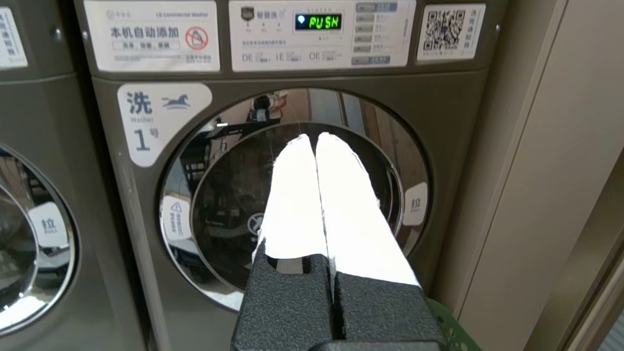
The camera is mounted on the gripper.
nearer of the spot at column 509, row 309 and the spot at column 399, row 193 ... the spot at column 399, row 193
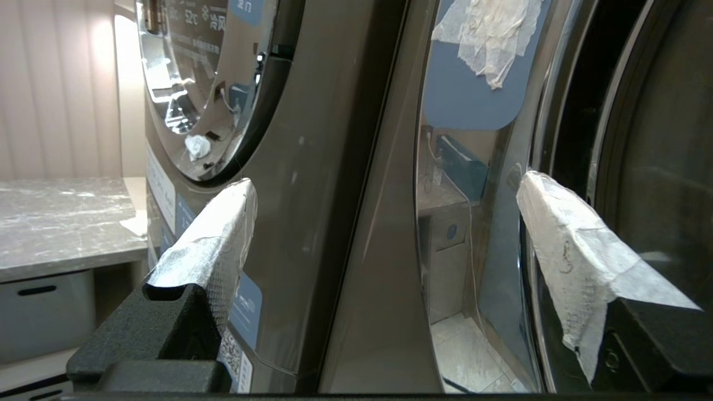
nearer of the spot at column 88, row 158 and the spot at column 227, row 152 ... the spot at column 227, row 152
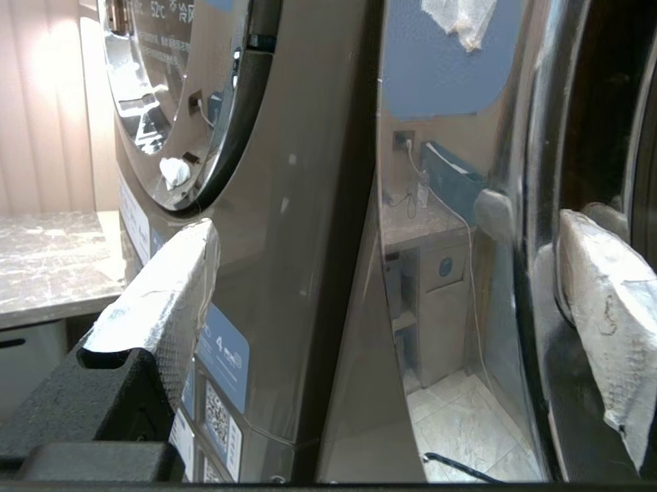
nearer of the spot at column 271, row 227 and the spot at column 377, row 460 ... the spot at column 377, row 460
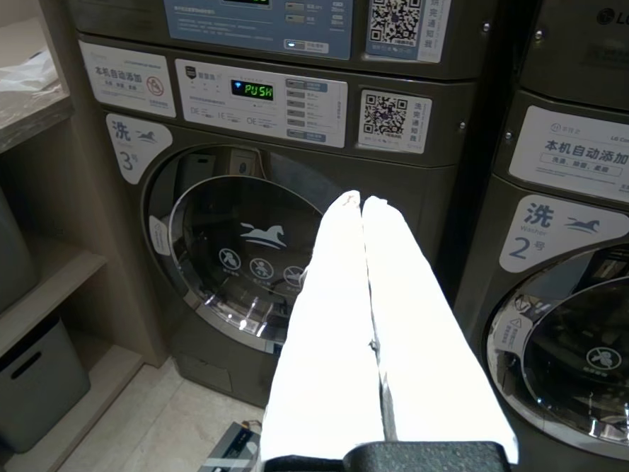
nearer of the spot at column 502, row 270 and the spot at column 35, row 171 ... the spot at column 502, row 270
